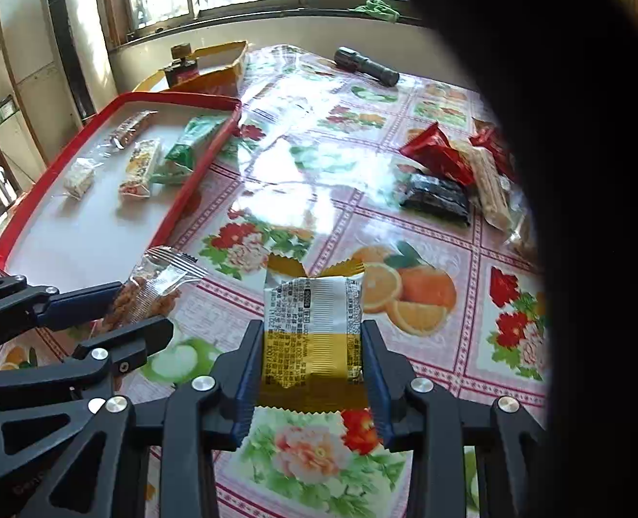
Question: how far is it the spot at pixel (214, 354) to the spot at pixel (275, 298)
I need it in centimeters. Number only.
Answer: 9.5

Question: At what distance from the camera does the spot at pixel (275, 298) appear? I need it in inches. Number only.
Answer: 4.6

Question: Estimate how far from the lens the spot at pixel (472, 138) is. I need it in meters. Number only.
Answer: 0.294

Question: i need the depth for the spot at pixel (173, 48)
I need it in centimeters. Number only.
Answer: 32.6

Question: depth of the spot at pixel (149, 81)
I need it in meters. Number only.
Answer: 0.408

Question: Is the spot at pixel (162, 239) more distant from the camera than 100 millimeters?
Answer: yes

